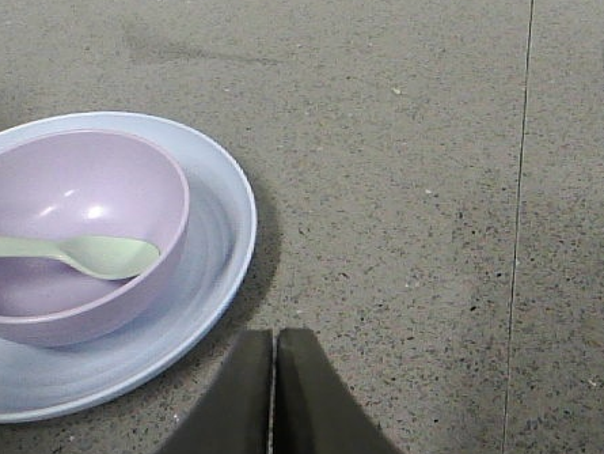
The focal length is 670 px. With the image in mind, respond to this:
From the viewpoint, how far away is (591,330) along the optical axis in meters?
0.34

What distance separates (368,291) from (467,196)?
97 millimetres

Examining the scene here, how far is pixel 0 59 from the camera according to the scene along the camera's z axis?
56.6 cm

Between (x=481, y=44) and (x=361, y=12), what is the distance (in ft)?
0.36

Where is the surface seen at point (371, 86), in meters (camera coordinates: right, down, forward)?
(0.052, -0.105, 0.505)

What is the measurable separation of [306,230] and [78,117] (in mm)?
175

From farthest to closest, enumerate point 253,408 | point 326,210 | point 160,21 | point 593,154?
point 160,21
point 593,154
point 326,210
point 253,408

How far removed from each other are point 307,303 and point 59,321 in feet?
0.42

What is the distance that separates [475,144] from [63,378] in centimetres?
29.1

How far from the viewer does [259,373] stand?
9.9cm

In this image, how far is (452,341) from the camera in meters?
0.34

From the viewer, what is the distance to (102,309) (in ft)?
0.98

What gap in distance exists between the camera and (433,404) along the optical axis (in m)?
0.31

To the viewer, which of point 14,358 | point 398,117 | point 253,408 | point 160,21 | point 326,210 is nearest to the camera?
point 253,408

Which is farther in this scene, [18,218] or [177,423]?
[18,218]

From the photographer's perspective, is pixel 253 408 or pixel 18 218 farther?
pixel 18 218

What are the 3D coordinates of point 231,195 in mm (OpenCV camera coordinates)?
(-42, -19, 395)

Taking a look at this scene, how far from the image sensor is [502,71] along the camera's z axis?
51.0 cm

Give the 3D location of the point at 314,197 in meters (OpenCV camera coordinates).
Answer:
(0.007, -0.018, 0.419)

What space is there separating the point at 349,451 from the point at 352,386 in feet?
0.81

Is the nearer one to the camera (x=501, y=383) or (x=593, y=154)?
(x=501, y=383)

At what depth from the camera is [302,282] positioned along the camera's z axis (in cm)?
37.1

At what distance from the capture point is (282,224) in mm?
403
